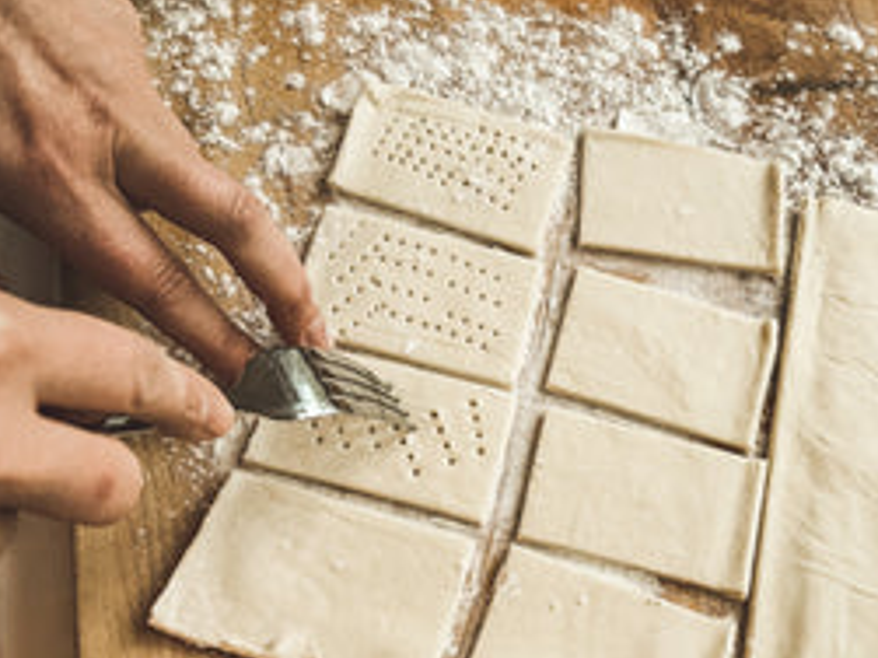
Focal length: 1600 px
Operator: Is the metal fork's width under 1 centimeter? True or false?
Robot: false
Operator: How much distance separates the camera from the rectangular dough piece near (x=320, y=586)? I need it in cm. Tell me briefly.
Robot: 50.3 centimeters, roughly.
Operator: How far away does the metal fork sit from the point where this was shot? I need it in cm. Tell me briefly.
Robot: Close to 50.6 centimeters.
